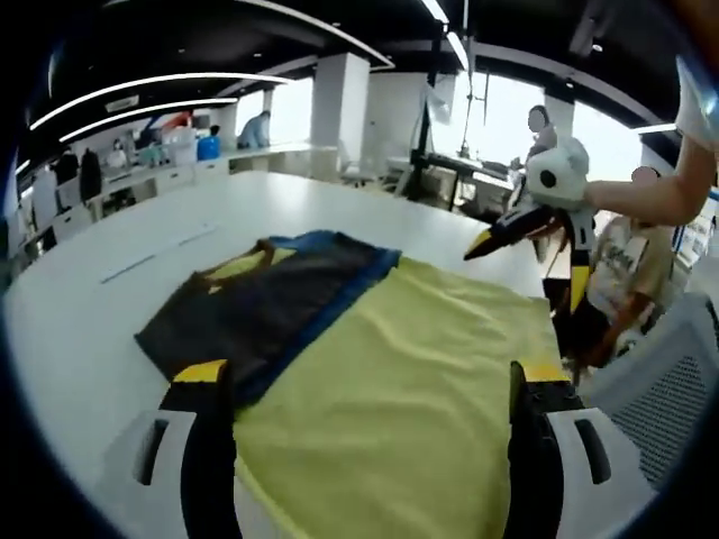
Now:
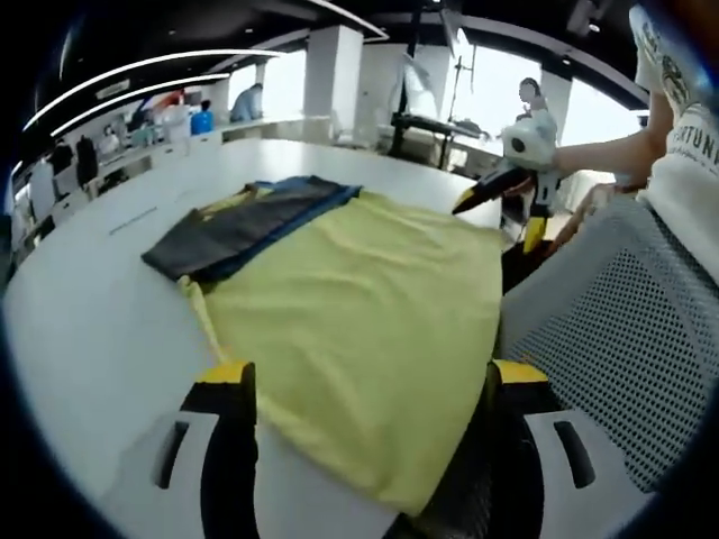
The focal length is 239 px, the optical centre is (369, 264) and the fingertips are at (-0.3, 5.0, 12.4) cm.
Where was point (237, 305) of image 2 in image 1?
[274, 444]
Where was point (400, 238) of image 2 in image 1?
[457, 329]
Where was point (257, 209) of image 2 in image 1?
[279, 284]
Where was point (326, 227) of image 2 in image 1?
[371, 316]
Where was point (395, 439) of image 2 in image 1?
out of view
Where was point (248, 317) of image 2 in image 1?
[293, 462]
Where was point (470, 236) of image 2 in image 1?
[524, 315]
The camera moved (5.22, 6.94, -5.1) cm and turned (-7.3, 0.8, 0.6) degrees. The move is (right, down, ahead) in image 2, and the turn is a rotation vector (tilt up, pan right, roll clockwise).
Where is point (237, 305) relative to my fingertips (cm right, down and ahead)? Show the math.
Match in image 1: (274, 444)
Lens distortion: too large to triangulate
Estimated depth ≈ 18.0 cm
Right of the camera ≈ -11.3 cm
Down from the camera ≈ 3.6 cm
Offset = (right, down, depth) - fingertips = (-11.3, 3.6, 18.0) - (-0.3, 5.0, 12.4) = (-11.0, -1.4, 5.6) cm
Between the fingers? no
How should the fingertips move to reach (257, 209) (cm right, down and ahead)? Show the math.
Match in image 1: (279, 284)
Lens distortion: too large to triangulate
Estimated depth ≈ 30.3 cm
Right of the camera ≈ -15.6 cm
Down from the camera ≈ -7.7 cm
Offset = (right, down, depth) - fingertips = (-15.6, -7.7, 30.3) - (-0.3, 5.0, 12.4) = (-15.3, -12.7, 17.9) cm
Between the fingers? no
